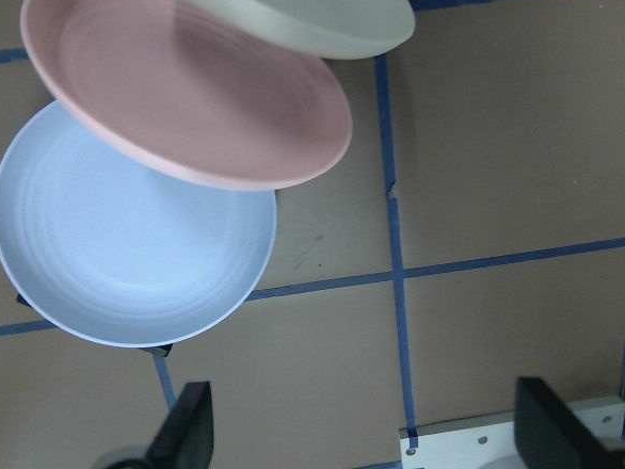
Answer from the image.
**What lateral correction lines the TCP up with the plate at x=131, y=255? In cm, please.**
16.6 to the left

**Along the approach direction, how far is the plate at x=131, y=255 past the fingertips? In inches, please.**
9.5

